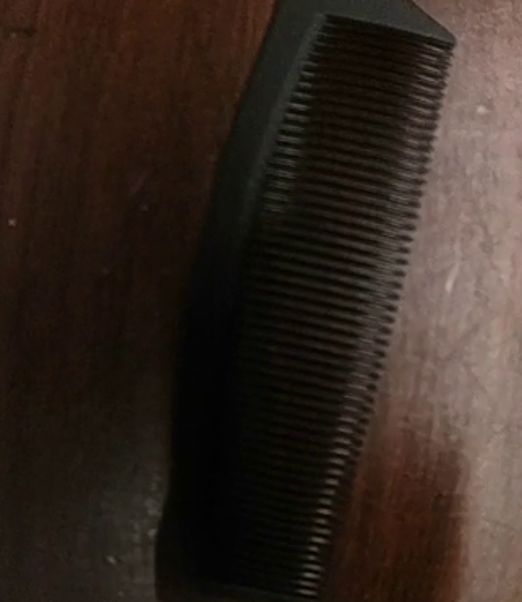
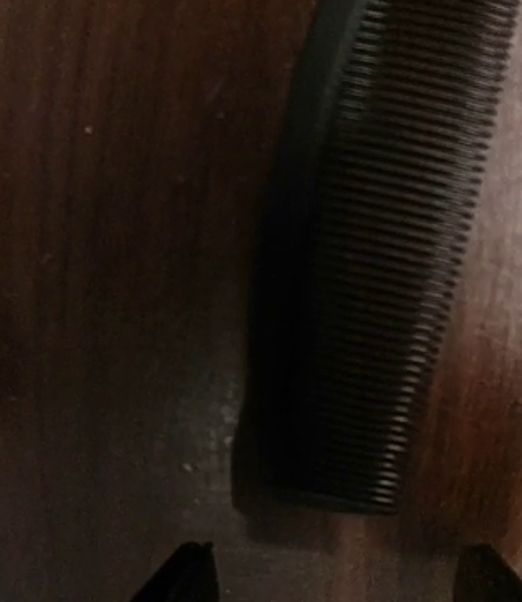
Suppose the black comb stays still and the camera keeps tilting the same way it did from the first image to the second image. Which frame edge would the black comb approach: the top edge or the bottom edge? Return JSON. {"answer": "the top edge"}
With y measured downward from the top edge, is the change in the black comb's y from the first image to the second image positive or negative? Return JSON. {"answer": "negative"}
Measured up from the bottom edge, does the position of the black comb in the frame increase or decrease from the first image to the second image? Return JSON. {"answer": "increase"}
